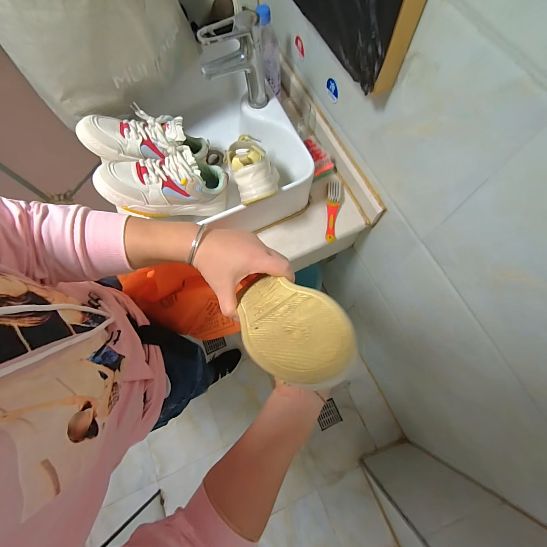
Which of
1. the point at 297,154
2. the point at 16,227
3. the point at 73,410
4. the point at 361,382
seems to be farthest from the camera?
the point at 361,382

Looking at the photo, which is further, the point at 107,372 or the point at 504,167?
the point at 504,167

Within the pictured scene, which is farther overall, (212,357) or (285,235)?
(212,357)

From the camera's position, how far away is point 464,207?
41.0 cm

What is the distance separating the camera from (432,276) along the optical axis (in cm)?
55.4

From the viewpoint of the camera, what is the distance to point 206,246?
336mm

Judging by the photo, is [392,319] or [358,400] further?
[358,400]

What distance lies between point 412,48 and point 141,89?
51.5 cm

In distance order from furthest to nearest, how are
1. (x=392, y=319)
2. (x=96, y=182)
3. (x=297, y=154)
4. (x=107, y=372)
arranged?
(x=392, y=319)
(x=297, y=154)
(x=96, y=182)
(x=107, y=372)

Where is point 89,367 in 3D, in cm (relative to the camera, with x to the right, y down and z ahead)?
(-16.2, 8.3, 24.3)

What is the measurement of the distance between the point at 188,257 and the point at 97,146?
0.377 m

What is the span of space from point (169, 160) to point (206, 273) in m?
0.319

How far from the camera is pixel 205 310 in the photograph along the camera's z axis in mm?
530

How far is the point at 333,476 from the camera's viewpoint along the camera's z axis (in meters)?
1.092

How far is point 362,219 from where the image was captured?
0.666 meters

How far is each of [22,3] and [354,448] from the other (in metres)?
1.505

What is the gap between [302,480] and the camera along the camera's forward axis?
1104 mm

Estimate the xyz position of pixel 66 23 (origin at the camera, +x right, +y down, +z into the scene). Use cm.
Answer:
(-32.9, -39.7, 43.7)

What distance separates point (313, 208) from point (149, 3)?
499mm

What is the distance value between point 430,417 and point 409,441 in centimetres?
32.9

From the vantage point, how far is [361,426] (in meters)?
1.123

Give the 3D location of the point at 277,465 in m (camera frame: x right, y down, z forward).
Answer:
(0.005, 0.225, 0.319)

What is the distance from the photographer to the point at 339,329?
0.767ft
